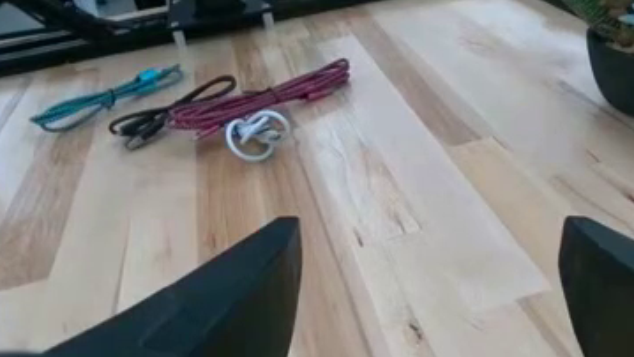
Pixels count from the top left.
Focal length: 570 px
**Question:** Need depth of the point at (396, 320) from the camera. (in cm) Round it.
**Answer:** Roughly 28 centimeters from the viewpoint.

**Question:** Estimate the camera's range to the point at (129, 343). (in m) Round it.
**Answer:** That's 0.06 meters.

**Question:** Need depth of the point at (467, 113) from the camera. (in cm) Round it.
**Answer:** It's 45 centimeters away.

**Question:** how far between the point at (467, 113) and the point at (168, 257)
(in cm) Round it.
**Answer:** It comes to 25 centimeters.

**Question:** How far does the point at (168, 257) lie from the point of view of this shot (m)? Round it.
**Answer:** That's 0.36 meters.

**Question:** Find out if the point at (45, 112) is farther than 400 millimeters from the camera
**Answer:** yes

